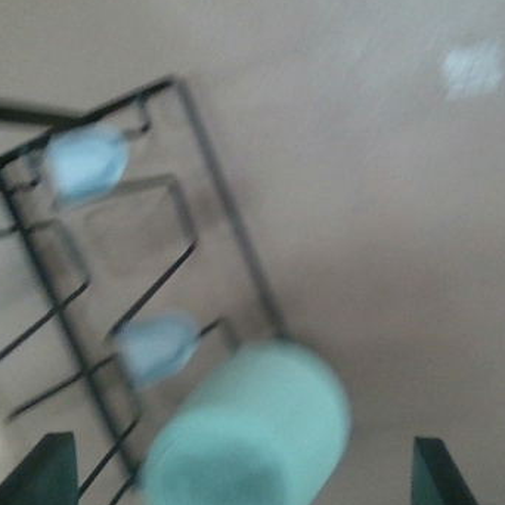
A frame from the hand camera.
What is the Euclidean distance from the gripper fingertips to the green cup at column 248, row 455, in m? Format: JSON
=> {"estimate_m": 0.077}
